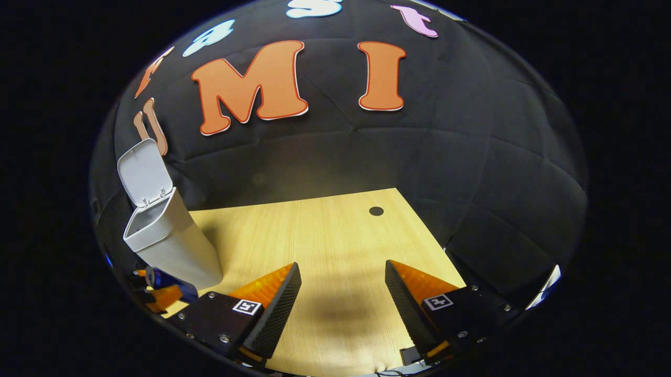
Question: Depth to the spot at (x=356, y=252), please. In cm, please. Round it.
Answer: Around 46 cm.

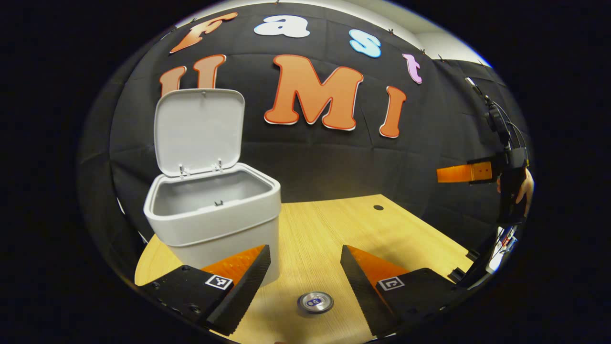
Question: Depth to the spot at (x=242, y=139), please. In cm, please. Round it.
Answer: Around 52 cm.

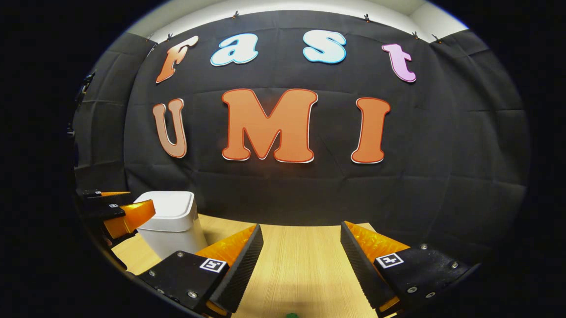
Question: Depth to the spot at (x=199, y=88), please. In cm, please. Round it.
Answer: Around 55 cm.

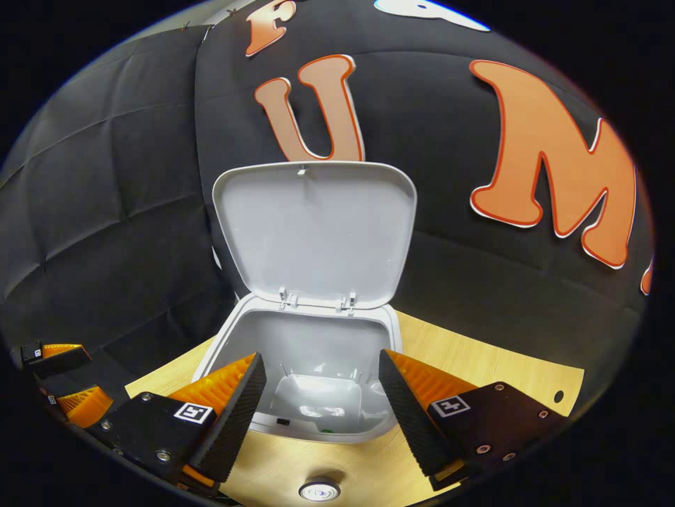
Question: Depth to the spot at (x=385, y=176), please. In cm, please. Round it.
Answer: Around 18 cm.

